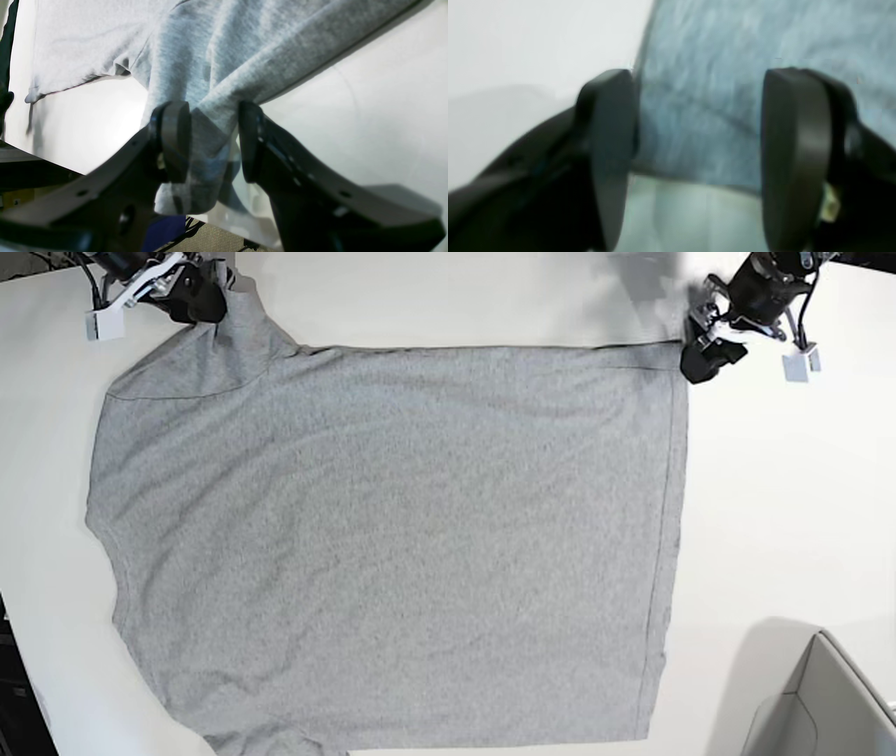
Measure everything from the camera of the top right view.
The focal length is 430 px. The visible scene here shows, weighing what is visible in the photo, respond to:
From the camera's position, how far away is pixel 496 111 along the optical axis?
0.134 meters

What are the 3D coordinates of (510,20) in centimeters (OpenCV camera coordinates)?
(-4.8, -3.2, 13.3)

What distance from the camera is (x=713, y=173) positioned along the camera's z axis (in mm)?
172

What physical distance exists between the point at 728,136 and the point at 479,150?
0.289 feet

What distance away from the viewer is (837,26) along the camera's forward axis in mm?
191

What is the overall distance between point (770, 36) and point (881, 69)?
66 millimetres

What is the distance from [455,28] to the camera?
5.01 inches

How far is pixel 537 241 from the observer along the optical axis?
0.269 ft

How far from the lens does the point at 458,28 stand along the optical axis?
0.127 meters

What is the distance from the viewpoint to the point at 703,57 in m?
0.164

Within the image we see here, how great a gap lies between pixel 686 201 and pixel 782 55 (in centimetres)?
7.5

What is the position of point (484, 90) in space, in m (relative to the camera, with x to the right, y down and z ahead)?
(-0.055, -0.011, 0.132)

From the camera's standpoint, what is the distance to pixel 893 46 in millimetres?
202

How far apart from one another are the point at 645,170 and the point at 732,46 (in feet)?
0.195

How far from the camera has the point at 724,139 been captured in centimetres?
17.0

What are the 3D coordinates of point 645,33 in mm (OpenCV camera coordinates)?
(-9, -33, 153)

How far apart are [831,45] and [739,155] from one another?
7.0 centimetres

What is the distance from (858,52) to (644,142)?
11.3cm
